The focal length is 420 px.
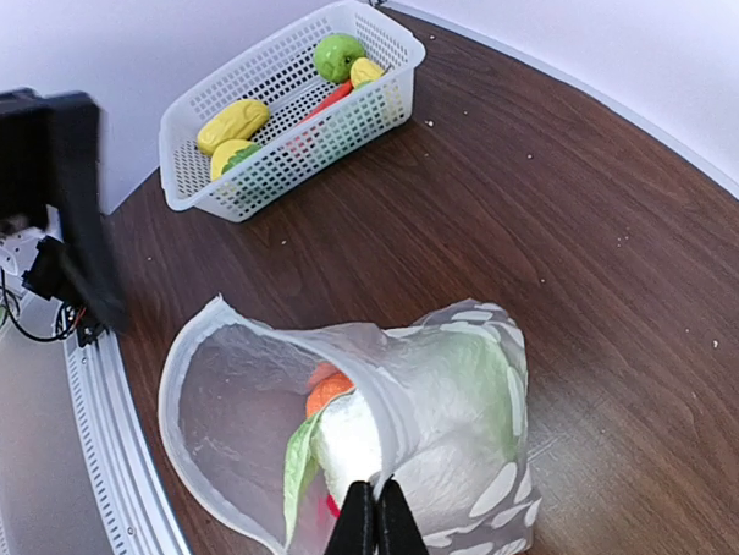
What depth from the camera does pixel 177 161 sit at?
507 mm

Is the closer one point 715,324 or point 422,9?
point 715,324

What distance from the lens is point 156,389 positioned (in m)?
0.460

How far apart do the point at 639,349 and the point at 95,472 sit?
0.652 m

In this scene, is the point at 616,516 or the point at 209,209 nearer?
the point at 616,516

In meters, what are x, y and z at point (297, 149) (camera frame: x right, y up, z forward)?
(-0.082, 0.145, 0.453)

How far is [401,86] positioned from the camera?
1.463 ft

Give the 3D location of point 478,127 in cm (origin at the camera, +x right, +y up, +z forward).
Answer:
(13.3, 18.3, 47.3)

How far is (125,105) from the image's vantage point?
2.050 ft

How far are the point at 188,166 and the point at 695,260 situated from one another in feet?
2.030

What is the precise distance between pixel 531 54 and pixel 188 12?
57.5cm

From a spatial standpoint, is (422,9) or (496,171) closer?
(496,171)

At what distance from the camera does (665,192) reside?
1.170 ft

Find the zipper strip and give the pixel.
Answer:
[387,408]

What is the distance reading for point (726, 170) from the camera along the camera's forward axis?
33.7 cm

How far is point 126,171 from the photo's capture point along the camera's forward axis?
0.715m

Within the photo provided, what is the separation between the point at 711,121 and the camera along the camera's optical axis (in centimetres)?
32.3

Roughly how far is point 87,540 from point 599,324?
669 millimetres
